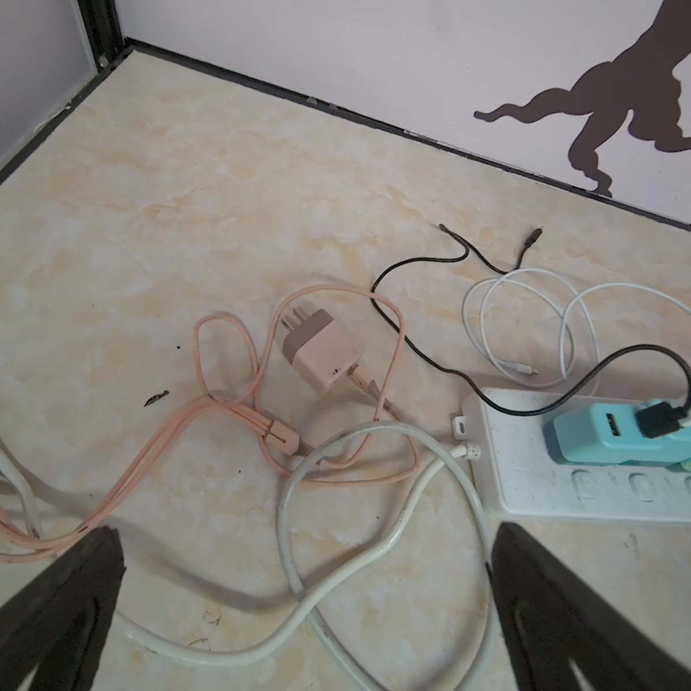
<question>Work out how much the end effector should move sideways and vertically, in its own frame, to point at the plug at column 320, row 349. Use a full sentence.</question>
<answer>To center the plug at column 320, row 349 on the tool axis, the gripper moves 1.7 centimeters right and 4.9 centimeters down.</answer>
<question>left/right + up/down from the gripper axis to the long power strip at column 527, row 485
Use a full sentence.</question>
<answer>The alignment correction needed for the long power strip at column 527, row 485 in the gripper's frame is 14.6 centimeters right and 10.6 centimeters down.</answer>
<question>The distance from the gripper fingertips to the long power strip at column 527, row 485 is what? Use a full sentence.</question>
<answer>The long power strip at column 527, row 485 is located 21.4 centimeters from the end effector's fingertips.</answer>
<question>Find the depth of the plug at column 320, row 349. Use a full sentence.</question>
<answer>The range from the camera to the plug at column 320, row 349 is 27.8 centimeters.</answer>
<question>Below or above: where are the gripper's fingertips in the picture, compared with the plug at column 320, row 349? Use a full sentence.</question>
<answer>In the picture, the gripper's fingertips are below the plug at column 320, row 349.</answer>
